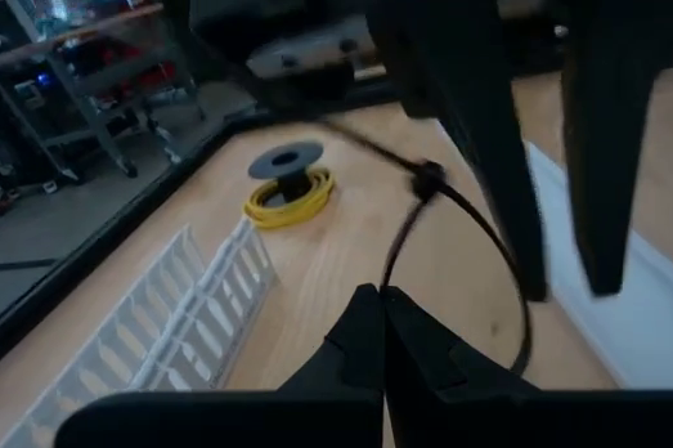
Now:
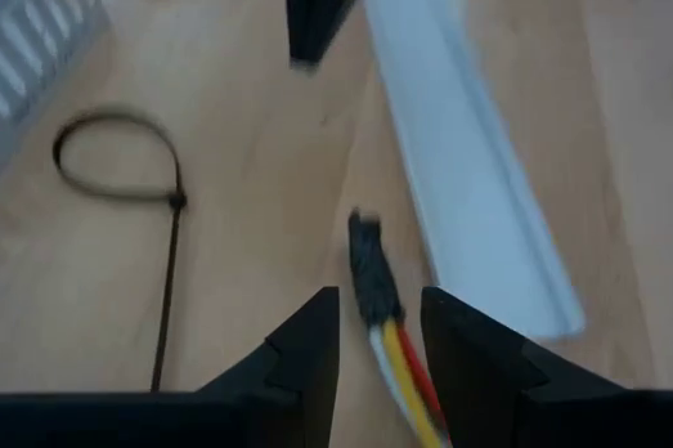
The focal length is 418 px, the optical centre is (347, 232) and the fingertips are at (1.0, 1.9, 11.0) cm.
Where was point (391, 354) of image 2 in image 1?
out of view
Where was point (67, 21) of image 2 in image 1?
[250, 286]
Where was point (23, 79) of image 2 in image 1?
[220, 342]
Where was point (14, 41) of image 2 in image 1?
[215, 314]
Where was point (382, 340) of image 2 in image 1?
out of view
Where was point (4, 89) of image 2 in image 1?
[206, 355]
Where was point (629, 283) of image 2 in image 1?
out of view
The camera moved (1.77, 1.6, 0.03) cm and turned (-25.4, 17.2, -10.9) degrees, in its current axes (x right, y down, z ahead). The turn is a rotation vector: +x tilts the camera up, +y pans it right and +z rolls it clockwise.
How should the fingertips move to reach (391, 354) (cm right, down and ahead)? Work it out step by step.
Match in image 1: out of view, so can't triangulate
Depth ≈ 14.7 cm
Right of the camera = (x − centre x) × depth ÷ focal length = (391 − 347) × 14.7 ÷ 418 = 1.5 cm
Down from the camera = (y − centre y) × depth ÷ focal length = (354 − 232) × 14.7 ÷ 418 = 4.3 cm
From the fingertips = (right, down, depth) − fingertips = (1.5, 4.3, 14.7) − (1.0, 1.9, 11.0) = (0.5, 2.4, 3.7) cm
Would closing now pinch that exact spot? no
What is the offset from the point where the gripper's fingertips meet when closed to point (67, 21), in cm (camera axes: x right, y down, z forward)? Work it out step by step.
Match in image 1: (250, 286)
Lens distortion: small, but there's too little parallax to triangulate reliably
Depth ≈ 20.8 cm
Right of the camera ≈ -14.1 cm
Down from the camera ≈ -10.7 cm
From the fingertips = (right, down, depth) − fingertips = (-14.1, -10.7, 20.8) − (1.0, 1.9, 11.0) = (-15.1, -12.6, 9.8) cm
Would closing now pinch that exact spot? no
